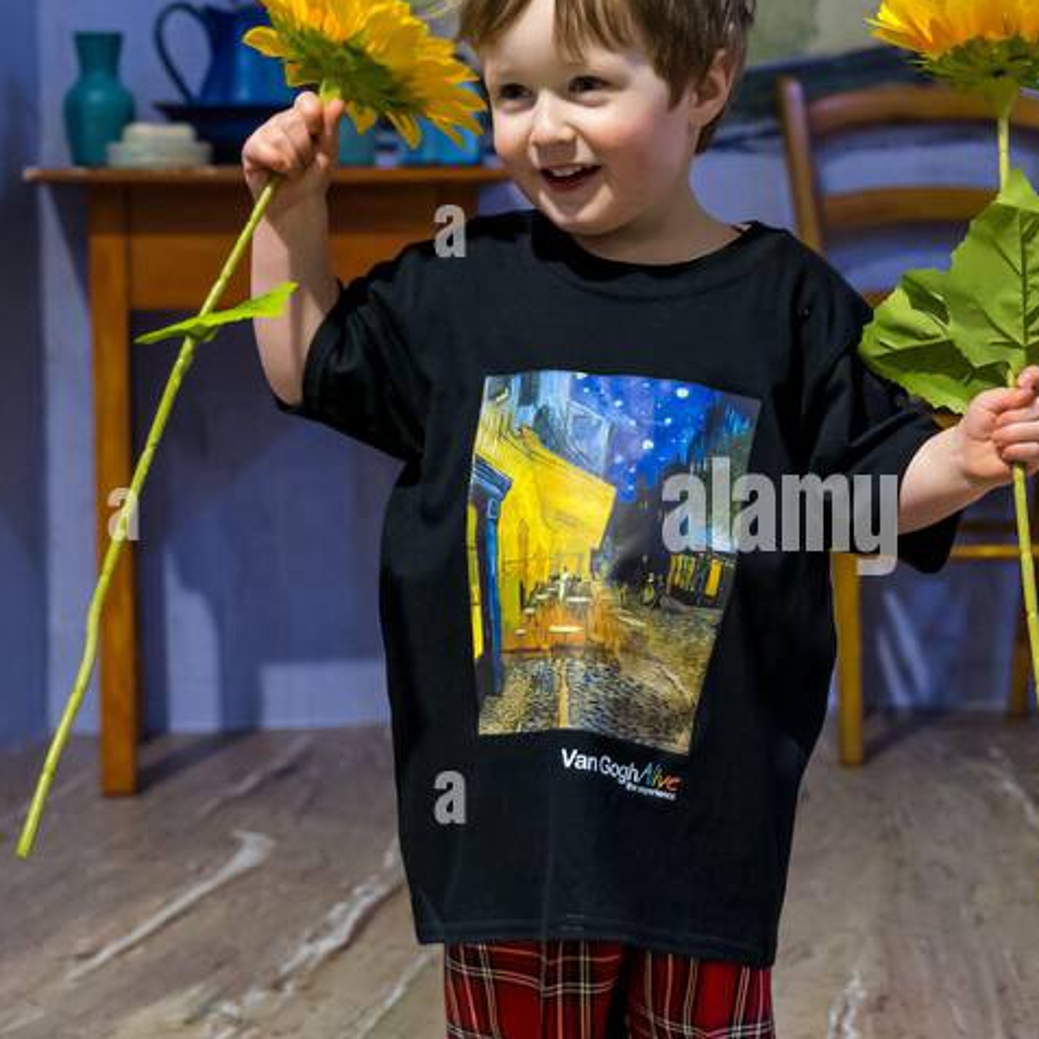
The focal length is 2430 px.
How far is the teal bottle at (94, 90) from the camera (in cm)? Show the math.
Opposite edges: (98, 31), (98, 167)
Actual size ≈ 17.7 cm
Apparent size = 167 - 31 = 136 px
Depth = focal length · actual size / apparent size = 2430 · 17.7 / 136 = 316.3 cm
